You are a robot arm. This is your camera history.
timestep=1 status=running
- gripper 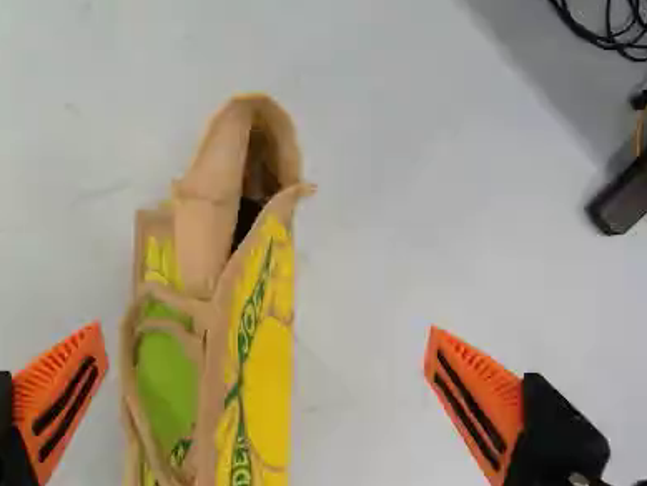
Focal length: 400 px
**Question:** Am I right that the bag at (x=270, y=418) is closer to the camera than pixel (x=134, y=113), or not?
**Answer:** Yes.

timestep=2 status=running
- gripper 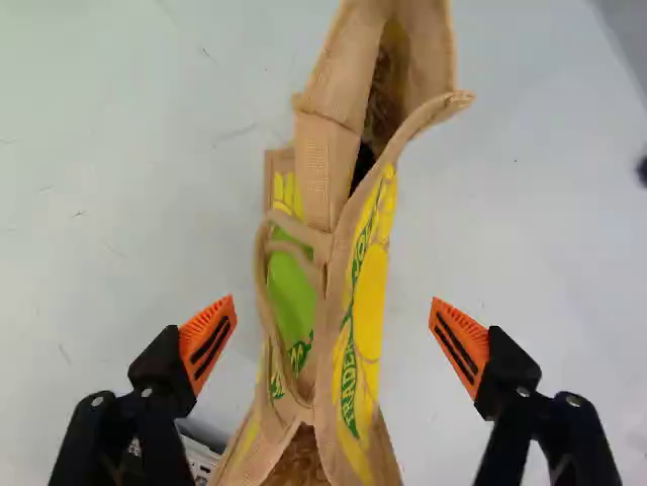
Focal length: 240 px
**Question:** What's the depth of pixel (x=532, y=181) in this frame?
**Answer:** 46.2 centimetres.

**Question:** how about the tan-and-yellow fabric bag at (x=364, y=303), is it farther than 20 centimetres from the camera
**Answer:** Yes.

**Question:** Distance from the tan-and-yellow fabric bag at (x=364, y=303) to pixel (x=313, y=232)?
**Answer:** 16.6 centimetres.

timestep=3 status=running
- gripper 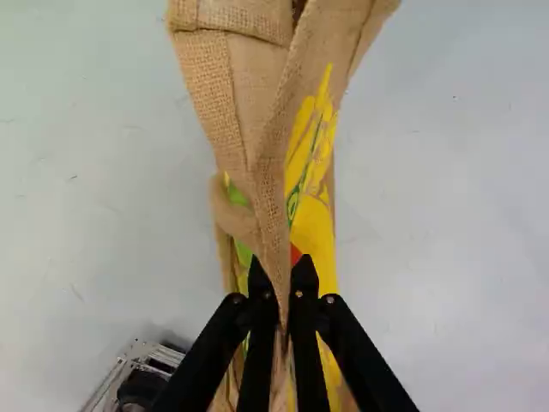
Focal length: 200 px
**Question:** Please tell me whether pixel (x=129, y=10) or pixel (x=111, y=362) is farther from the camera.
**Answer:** Pixel (x=111, y=362).

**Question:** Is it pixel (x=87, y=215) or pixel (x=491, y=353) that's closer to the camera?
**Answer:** Pixel (x=87, y=215).

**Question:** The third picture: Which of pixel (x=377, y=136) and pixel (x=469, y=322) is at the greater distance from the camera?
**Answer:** Pixel (x=469, y=322).

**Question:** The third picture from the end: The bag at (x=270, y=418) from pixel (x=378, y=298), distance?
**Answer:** 26.9 centimetres.

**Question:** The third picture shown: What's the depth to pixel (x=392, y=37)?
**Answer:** 37.9 centimetres.

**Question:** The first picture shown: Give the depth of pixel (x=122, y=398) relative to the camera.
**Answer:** 47.9 centimetres.

